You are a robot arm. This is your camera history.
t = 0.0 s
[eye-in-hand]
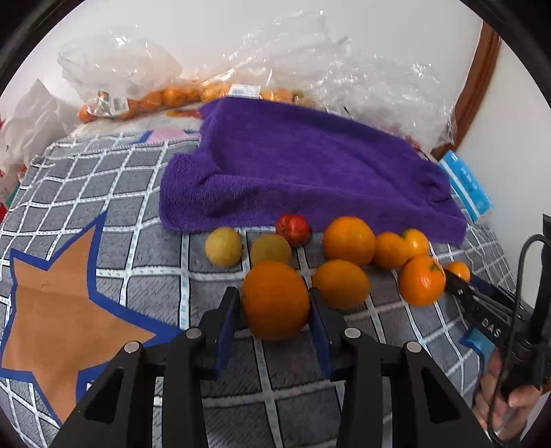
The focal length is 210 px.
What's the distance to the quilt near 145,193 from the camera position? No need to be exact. about 156 millimetres
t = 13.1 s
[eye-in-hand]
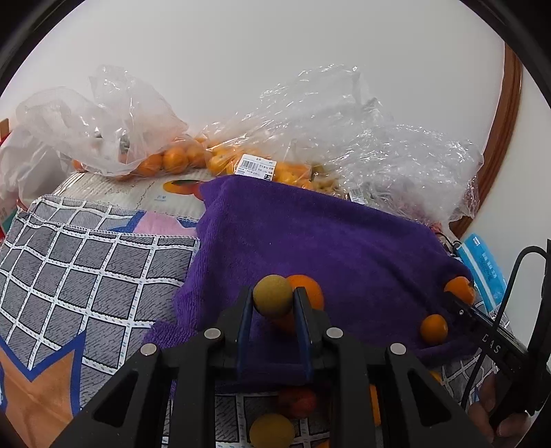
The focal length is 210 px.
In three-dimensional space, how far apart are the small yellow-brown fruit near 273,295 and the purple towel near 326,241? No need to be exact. about 150 millimetres
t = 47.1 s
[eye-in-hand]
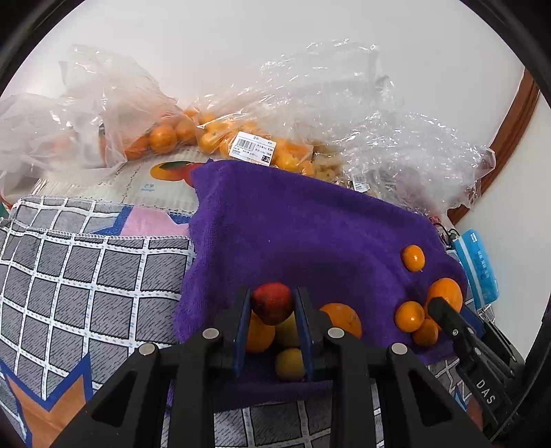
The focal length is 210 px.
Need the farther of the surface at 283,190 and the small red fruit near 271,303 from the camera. the surface at 283,190
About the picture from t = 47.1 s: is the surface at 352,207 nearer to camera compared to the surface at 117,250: no
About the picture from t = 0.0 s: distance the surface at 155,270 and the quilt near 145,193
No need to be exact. about 79 millimetres
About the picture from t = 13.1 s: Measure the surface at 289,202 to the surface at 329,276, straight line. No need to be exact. about 101 millimetres
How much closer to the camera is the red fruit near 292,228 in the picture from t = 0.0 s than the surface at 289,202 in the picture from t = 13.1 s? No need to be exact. 105 millimetres
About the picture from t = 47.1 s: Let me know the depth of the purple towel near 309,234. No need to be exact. about 221 millimetres
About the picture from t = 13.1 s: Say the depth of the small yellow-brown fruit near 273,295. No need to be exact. about 108 millimetres
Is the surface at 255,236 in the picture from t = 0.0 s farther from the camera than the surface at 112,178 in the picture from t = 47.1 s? no
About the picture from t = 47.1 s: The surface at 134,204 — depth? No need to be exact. about 180 millimetres
